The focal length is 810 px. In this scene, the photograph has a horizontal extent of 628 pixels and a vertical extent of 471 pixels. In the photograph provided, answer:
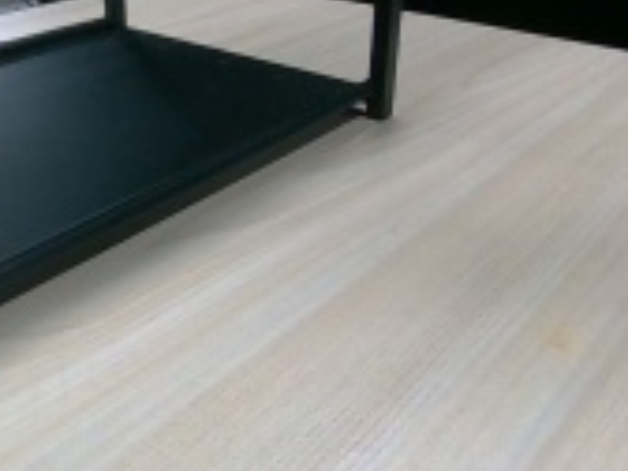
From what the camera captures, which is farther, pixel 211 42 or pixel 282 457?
pixel 211 42

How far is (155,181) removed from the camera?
0.981 ft

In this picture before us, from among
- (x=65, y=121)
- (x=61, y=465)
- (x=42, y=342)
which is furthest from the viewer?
(x=65, y=121)

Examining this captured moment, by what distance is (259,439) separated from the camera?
0.647ft

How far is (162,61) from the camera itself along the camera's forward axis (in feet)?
1.380

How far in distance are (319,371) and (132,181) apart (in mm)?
119

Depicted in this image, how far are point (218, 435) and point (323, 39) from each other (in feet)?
1.126

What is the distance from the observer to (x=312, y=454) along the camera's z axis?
19.3cm

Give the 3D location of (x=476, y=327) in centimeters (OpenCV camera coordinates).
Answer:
(4.6, 2.6, 24.0)

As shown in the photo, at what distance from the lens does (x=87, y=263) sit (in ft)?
0.868

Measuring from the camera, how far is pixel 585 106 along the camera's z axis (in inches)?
15.97

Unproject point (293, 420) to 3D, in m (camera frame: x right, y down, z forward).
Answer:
(-0.006, 0.045, 0.203)

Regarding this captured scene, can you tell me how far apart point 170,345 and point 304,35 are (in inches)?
12.38

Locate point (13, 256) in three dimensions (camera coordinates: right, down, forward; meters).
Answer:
(-0.093, 0.006, 0.245)

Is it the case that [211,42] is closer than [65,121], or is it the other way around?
[65,121]

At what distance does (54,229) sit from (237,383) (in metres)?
0.094

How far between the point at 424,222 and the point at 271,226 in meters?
0.055

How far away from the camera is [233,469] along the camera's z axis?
18.8 cm

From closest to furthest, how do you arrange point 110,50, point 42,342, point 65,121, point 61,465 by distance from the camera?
point 61,465
point 42,342
point 65,121
point 110,50

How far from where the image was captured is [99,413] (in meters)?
0.203

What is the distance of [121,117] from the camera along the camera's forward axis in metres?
0.355

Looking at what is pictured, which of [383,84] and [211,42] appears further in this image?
[211,42]

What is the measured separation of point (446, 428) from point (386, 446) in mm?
16
